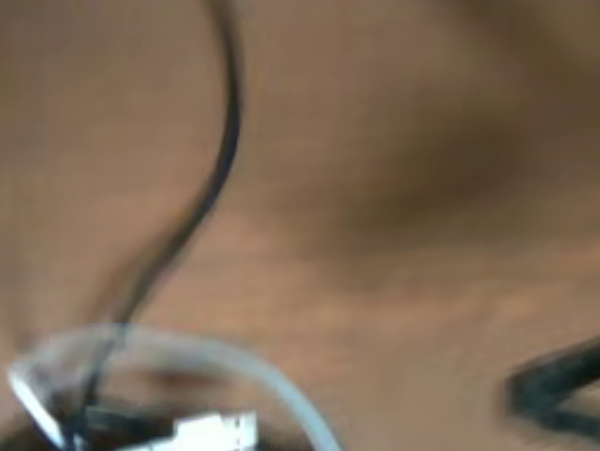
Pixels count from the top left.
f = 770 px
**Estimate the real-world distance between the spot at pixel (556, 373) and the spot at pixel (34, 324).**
17.0 cm

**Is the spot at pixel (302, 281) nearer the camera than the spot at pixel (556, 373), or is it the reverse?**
The spot at pixel (556, 373)

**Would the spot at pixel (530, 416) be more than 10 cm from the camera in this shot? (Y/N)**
Y

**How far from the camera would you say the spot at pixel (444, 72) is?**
34.0 cm

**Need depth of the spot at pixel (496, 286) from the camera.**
33.3 cm

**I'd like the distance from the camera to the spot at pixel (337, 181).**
31.3 cm

